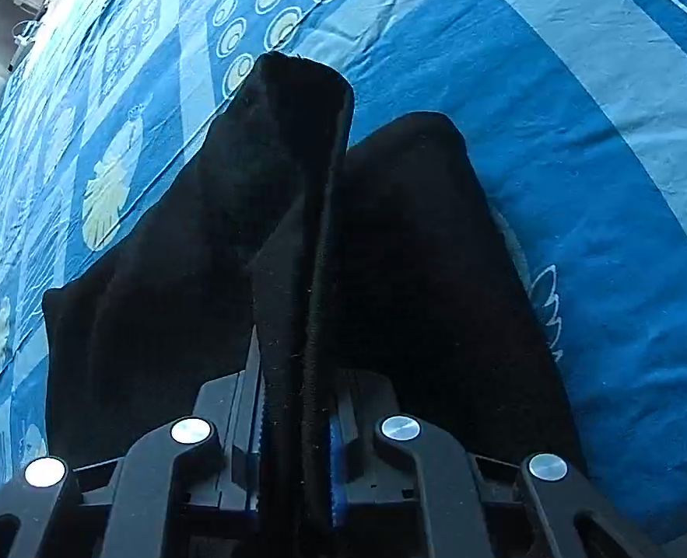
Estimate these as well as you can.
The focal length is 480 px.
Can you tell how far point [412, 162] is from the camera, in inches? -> 6 in
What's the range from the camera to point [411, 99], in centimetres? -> 20 cm
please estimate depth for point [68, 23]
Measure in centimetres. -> 93 cm
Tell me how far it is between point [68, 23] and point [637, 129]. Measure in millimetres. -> 1269 mm
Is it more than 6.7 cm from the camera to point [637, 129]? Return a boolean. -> True
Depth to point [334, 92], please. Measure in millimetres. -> 136 mm
